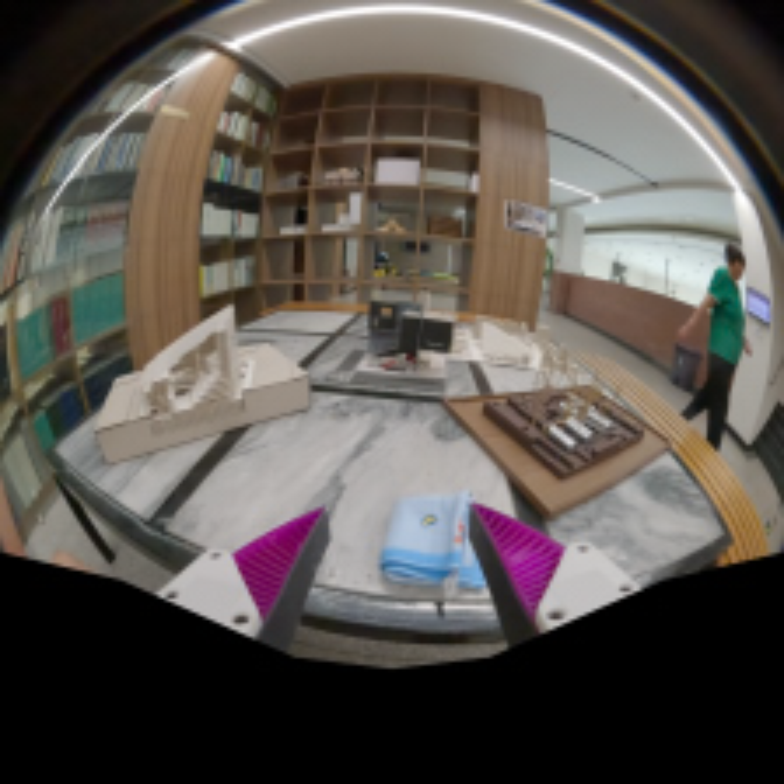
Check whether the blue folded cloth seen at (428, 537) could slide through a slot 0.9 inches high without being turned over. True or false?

False.

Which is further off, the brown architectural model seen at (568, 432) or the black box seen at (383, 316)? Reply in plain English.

Between the brown architectural model seen at (568, 432) and the black box seen at (383, 316), the one lying at greater depth is the black box.

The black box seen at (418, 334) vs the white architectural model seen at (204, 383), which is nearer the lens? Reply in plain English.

Between the black box seen at (418, 334) and the white architectural model seen at (204, 383), the one closer to the camera is the white architectural model.

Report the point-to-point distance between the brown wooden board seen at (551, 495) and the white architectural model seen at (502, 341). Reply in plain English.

A string stretched from the brown wooden board seen at (551, 495) to the white architectural model seen at (502, 341) would measure 36.0 inches.

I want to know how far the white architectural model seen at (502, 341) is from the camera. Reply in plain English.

The camera is separated from the white architectural model seen at (502, 341) by 49.9 inches.

